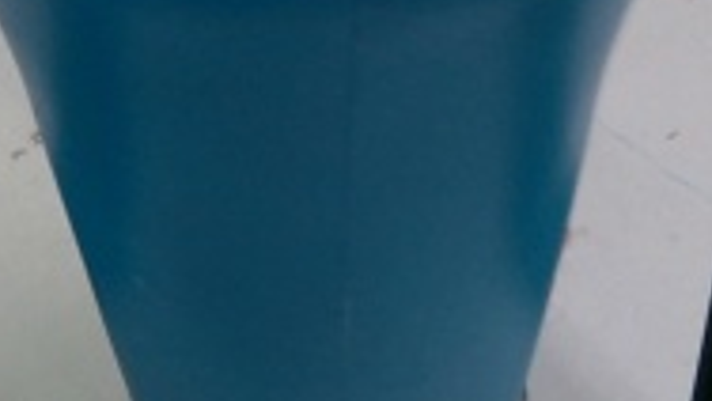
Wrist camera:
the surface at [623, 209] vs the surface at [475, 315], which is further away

surface at [623, 209]

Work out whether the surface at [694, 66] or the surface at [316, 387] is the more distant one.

surface at [694, 66]

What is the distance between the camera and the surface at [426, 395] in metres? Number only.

0.067

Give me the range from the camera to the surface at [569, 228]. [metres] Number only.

0.225

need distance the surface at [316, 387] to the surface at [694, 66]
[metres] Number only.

0.242

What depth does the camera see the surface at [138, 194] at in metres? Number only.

0.049

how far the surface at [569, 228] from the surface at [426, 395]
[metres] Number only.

0.166

